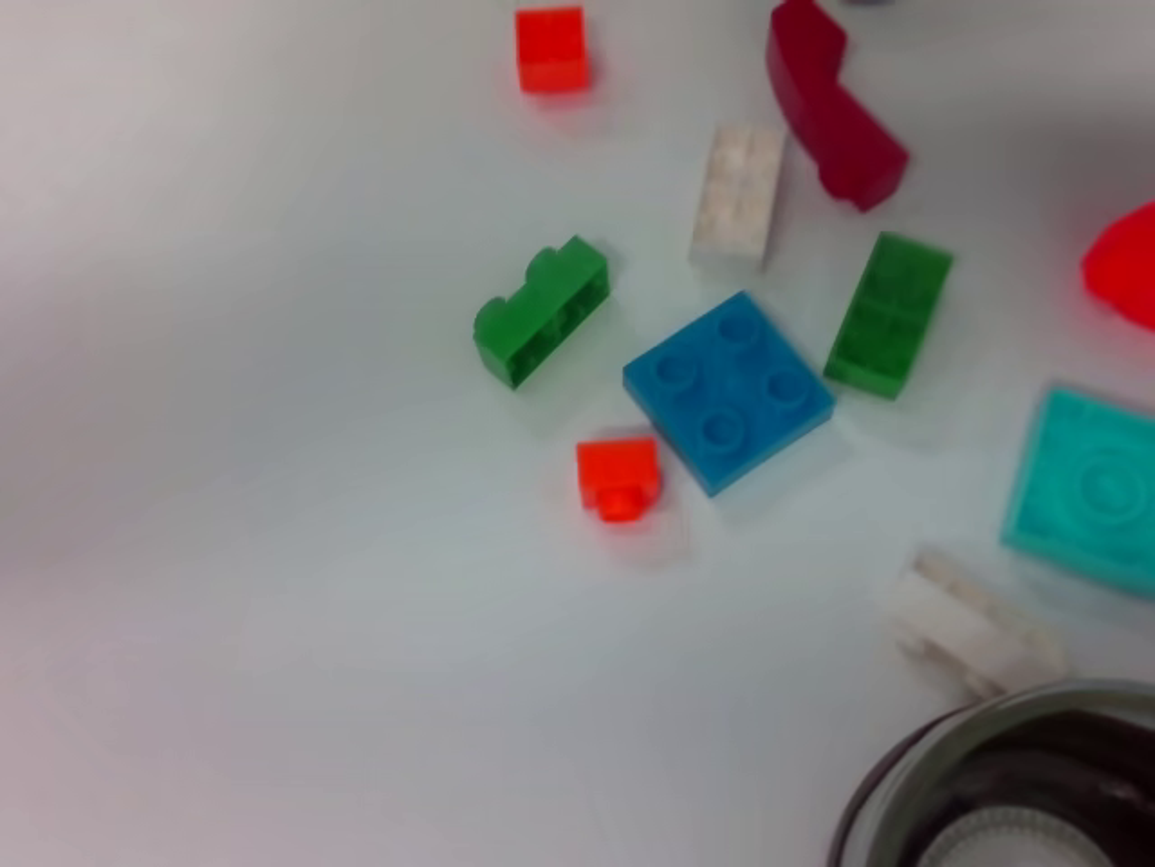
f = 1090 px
The estimated width of the studded blue square brick at (731, 391) is 3 cm.
The estimated distance from the studded blue square brick at (731, 391) to the white counter at (273, 633) is 10 cm.
The range from the camera to the white counter at (273, 633) is 21 cm.
